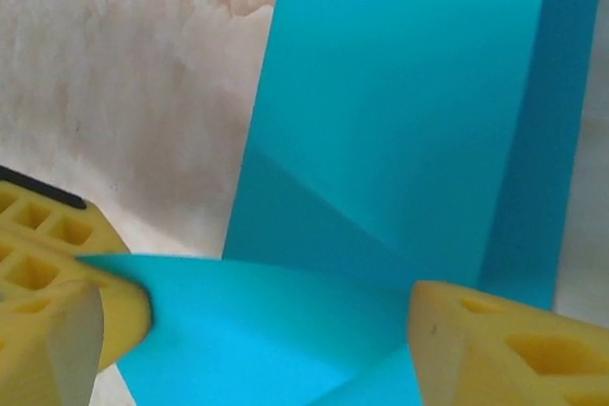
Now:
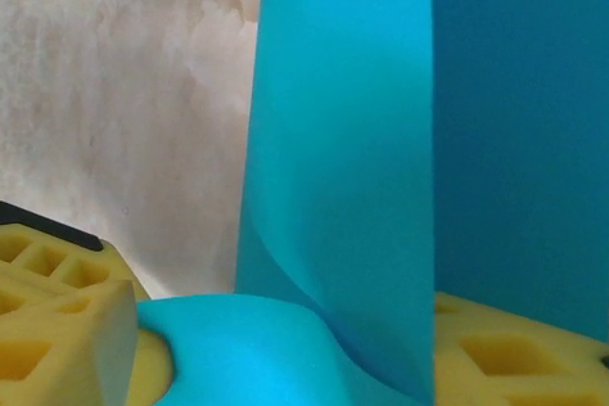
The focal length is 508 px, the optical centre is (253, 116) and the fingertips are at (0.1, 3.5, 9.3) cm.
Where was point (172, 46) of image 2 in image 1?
[163, 39]
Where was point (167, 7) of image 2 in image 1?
[158, 4]
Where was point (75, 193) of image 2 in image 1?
[58, 175]
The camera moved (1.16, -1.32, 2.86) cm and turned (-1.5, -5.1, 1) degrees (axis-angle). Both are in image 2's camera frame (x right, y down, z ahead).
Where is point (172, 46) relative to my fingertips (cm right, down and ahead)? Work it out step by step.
In image 1: (163, 39)
Lens distortion: small
With the camera's turn undone = (163, 39) rotated by (1.5, 5.1, -1) degrees = (207, 28)
Shift in x = 207 - 172 = 35 px
Pixels from centre = 207 - 253 = -46 px
Depth = (focal length · move right - pixels from centre · move ahead) / shift = (508 · 1.16 - (-46) · 2.86) / 35 = (589.28 - (-131.56)) / 35 = 720.84 / 35 = 20.6 cm
Right of the camera = (x - centre x) · depth / focal length = (172 - 253) · 20.6 / 508 = -3.3 cm
Down from the camera = (y - centre y) · depth / focal length = (46 - 116) · 20.6 / 508 = -2.8 cm
From the fingertips = (right, down, depth) - fingertips = (-3.3, -2.8, 20.6) - (0.1, 3.5, 9.3) = (-3.4, -6.3, 11.3) cm
Between the fingers? no
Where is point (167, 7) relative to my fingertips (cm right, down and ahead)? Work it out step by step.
In image 1: (158, 4)
Lens distortion: small
With the camera's turn undone = (158, 4) rotated by (1.5, 5.1, -1) degrees = (202, -7)
Shift in x = 202 - 167 = 35 px
Pixels from centre = 202 - 253 = -51 px
Depth = (focal length · move right - pixels from centre · move ahead) / shift = (508 · 1.16 - (-51) · 2.86) / 35 = (589.28 - (-145.86)) / 35 = 735.14 / 35 = 21.0 cm
Right of the camera = (x - centre x) · depth / focal length = (167 - 253) · 21.0 / 508 = -3.6 cm
Down from the camera = (y - centre y) · depth / focal length = (7 - 116) · 21.0 / 508 = -4.5 cm
From the fingertips = (right, down, depth) - fingertips = (-3.6, -4.5, 21.0) - (0.1, 3.5, 9.3) = (-3.7, -8.0, 11.7) cm
Between the fingers? no
